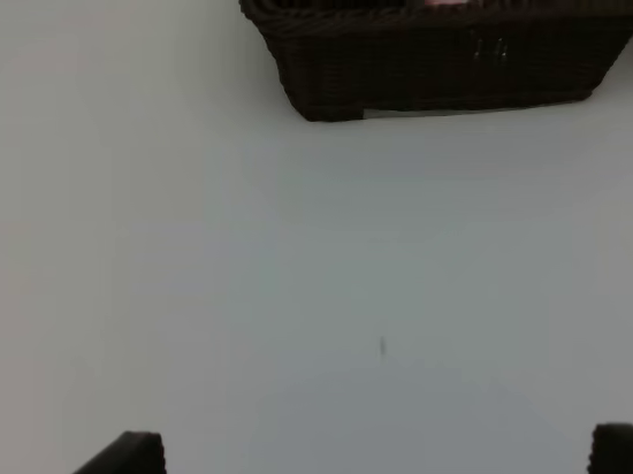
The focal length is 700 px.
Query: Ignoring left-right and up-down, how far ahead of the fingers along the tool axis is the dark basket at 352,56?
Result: 395mm.
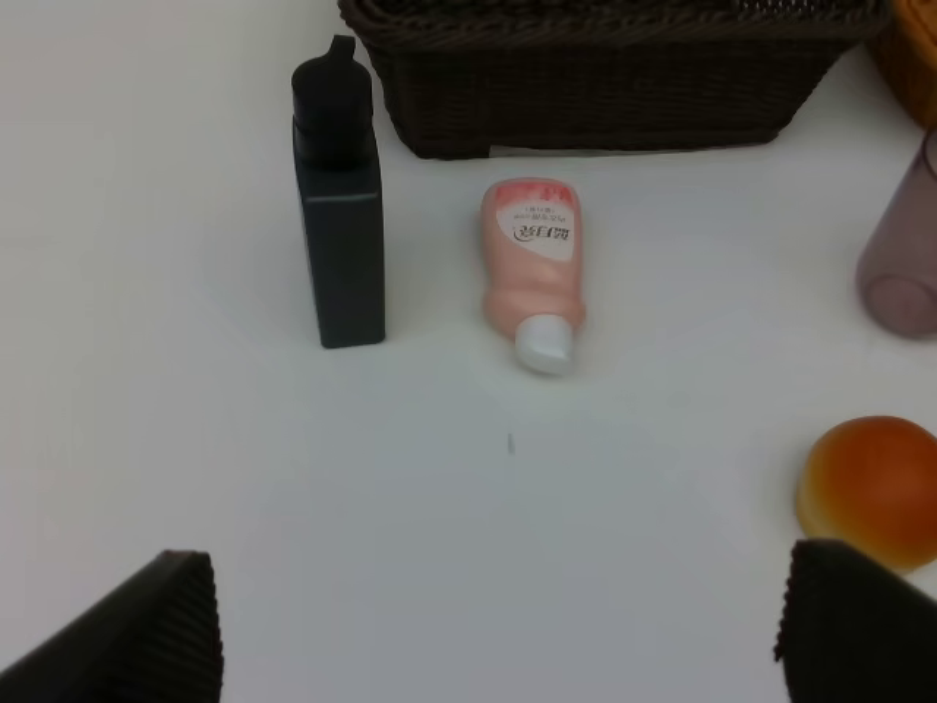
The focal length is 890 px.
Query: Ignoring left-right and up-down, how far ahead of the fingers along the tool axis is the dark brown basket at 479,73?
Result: 390mm.
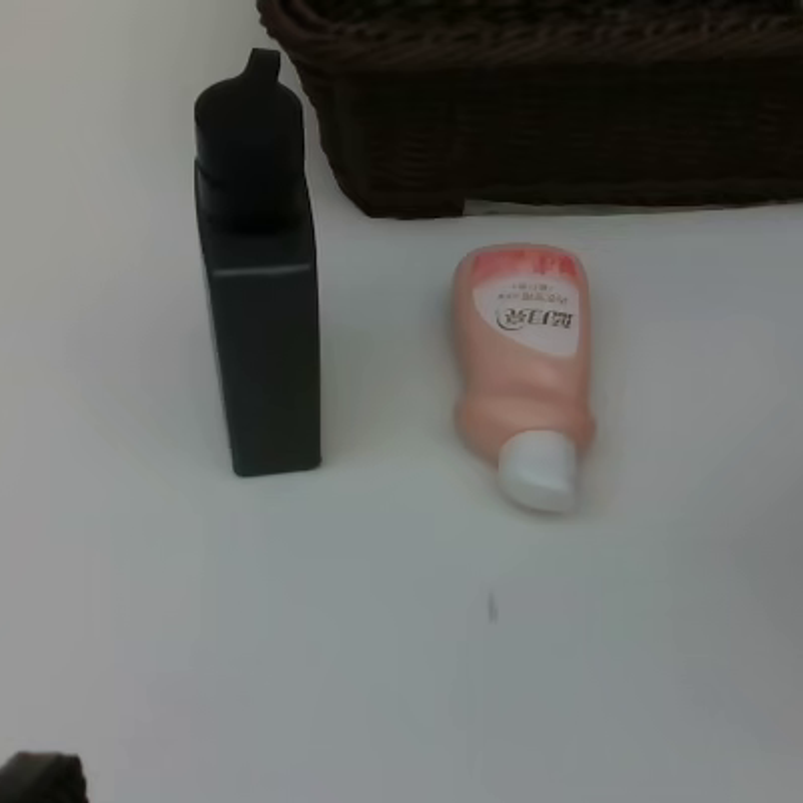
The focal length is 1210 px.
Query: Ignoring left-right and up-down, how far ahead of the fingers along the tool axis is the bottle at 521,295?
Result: 357mm.
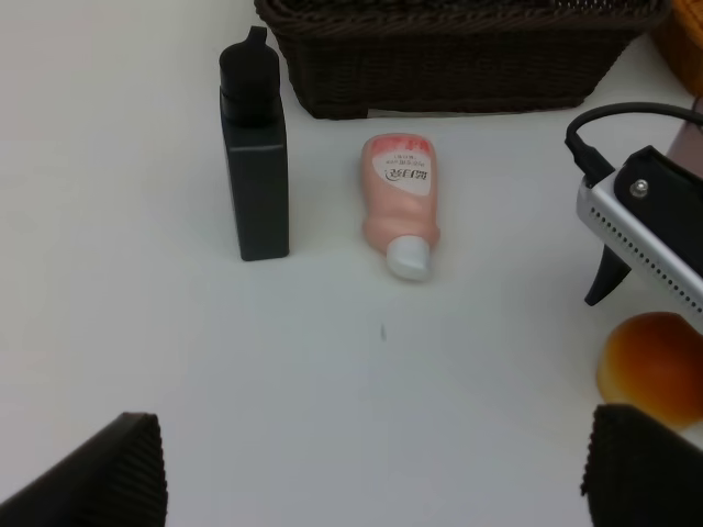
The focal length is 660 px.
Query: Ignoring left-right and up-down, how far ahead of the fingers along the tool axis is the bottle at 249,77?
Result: 261mm.
